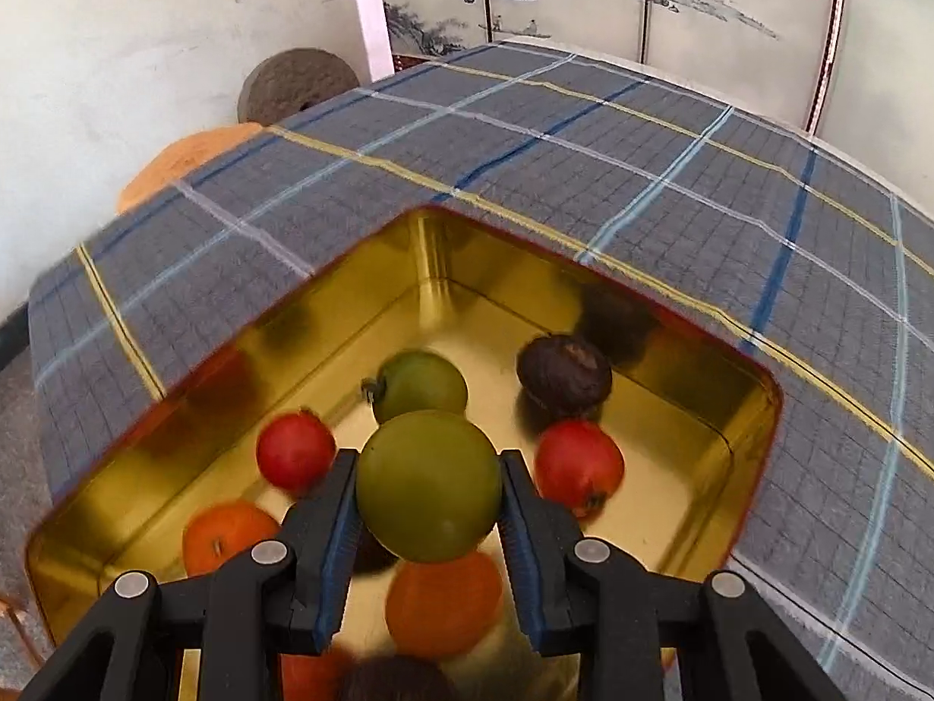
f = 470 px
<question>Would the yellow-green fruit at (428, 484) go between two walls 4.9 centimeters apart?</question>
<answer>yep</answer>
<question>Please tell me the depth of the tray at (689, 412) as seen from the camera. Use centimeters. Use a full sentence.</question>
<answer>The tray at (689, 412) has a depth from the camera of 17.0 centimeters.</answer>
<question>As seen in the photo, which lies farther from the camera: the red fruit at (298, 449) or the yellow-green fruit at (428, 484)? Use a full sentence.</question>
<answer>Between the red fruit at (298, 449) and the yellow-green fruit at (428, 484), the one lying at greater depth is the red fruit.</answer>
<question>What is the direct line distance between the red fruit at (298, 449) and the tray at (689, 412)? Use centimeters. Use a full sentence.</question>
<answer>The vector from the red fruit at (298, 449) to the tray at (689, 412) has a length of 15.5 centimeters.</answer>
